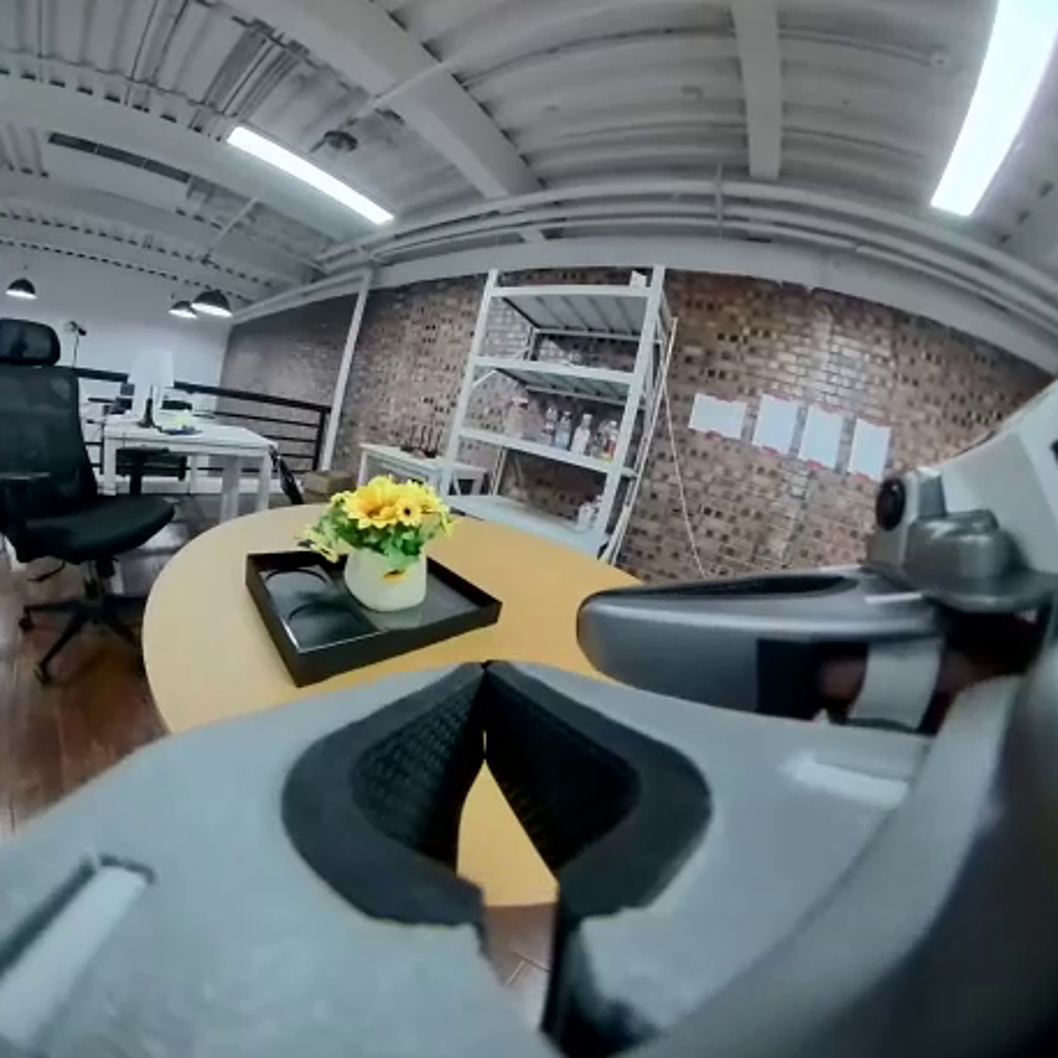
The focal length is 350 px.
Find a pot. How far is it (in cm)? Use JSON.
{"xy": [385, 582], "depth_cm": 45.3}
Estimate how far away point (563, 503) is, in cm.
235.8
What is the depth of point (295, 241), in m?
3.101
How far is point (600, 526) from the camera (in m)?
1.585
